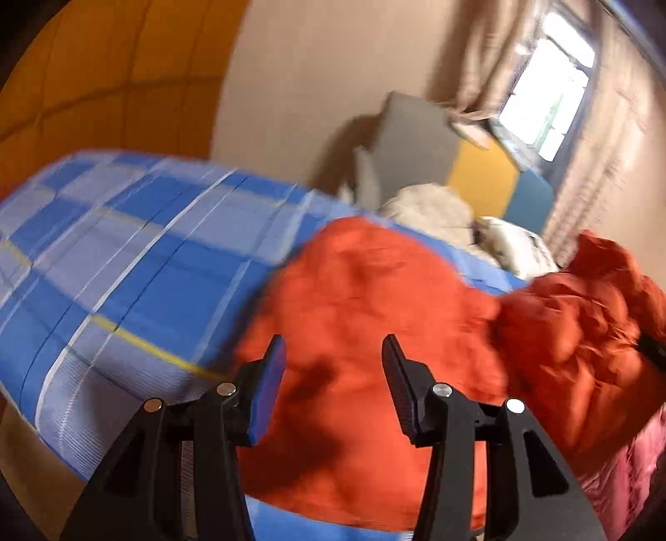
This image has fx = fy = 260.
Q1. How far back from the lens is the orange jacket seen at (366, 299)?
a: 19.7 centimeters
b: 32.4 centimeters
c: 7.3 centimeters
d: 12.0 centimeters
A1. a

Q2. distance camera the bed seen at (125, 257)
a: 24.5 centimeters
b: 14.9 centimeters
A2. a

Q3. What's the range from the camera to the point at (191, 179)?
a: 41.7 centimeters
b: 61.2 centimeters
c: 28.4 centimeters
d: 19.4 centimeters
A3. a

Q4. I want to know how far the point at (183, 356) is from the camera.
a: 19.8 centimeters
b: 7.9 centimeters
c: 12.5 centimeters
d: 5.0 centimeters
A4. a

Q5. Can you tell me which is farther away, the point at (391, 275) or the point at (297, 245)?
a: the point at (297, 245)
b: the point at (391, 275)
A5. a

